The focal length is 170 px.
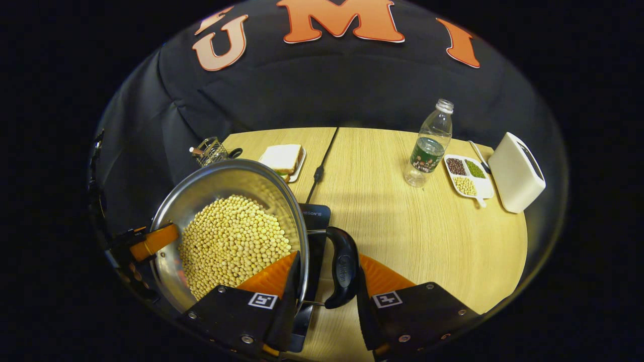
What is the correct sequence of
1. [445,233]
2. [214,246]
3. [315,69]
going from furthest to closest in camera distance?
[315,69]
[445,233]
[214,246]

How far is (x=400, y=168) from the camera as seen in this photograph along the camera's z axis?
1.215 feet

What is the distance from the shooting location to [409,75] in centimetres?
30.2

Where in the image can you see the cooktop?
(316, 217)

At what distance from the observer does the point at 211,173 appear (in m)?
0.18

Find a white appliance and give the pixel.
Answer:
(518,173)

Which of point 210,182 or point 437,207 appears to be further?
point 437,207

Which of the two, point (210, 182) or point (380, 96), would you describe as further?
point (380, 96)

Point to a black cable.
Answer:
(322, 161)

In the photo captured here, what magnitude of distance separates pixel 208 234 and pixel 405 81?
23.78 inches

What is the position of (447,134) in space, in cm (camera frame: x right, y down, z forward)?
(20.8, -9.4, 19.4)

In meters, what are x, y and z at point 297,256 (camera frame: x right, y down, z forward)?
(-0.021, 0.068, 0.119)

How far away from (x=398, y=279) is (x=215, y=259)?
0.681ft

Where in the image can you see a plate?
[301, 165]

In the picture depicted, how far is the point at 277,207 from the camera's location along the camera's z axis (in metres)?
0.18

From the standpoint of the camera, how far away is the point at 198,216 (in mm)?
186

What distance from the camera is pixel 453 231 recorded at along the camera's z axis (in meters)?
0.24

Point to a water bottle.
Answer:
[428,146]

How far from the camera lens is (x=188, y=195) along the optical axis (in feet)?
0.58

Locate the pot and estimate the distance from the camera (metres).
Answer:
(221, 183), 0.195 metres

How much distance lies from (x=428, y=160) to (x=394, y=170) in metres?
0.12

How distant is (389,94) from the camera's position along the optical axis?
0.39 m

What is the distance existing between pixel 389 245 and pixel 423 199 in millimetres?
140
